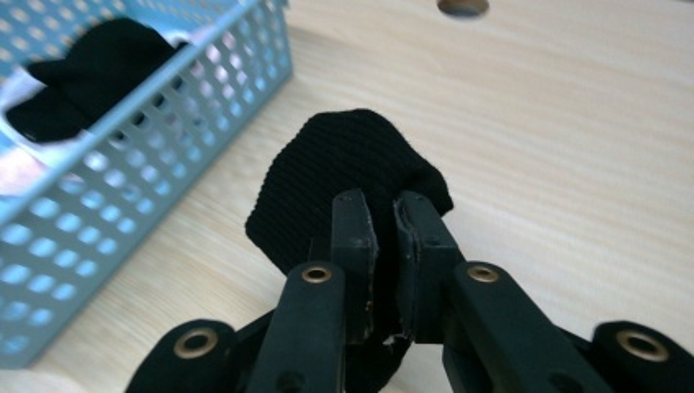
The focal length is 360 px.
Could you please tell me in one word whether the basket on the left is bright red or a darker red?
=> Blue
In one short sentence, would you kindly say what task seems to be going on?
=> The gripper seems to be picking up or moving a black knitted item beside a basket of fabric items.
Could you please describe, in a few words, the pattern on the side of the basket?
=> Rows of round holes
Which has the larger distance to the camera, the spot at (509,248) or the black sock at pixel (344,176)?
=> the spot at (509,248)
